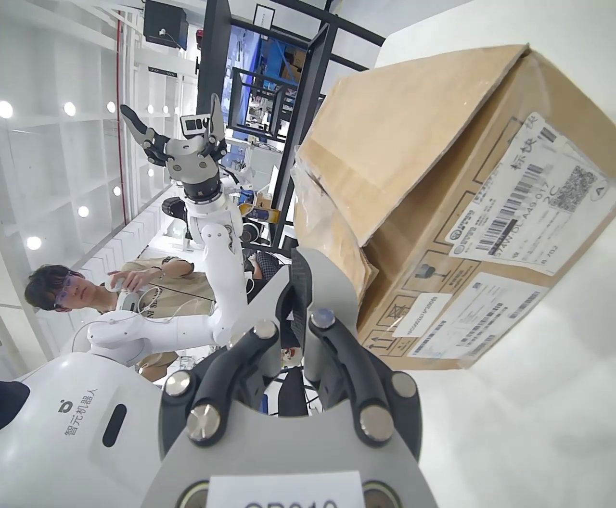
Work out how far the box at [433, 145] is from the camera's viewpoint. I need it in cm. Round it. The depth is 12 cm.
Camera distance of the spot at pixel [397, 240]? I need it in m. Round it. Roughly 0.16 m from the viewpoint.
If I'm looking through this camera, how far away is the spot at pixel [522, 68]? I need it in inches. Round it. 4 in from the camera.
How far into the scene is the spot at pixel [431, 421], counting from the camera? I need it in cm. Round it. 28 cm from the camera.
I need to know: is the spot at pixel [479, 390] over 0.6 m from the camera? No.
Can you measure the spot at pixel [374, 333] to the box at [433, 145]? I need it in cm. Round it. roughly 14 cm
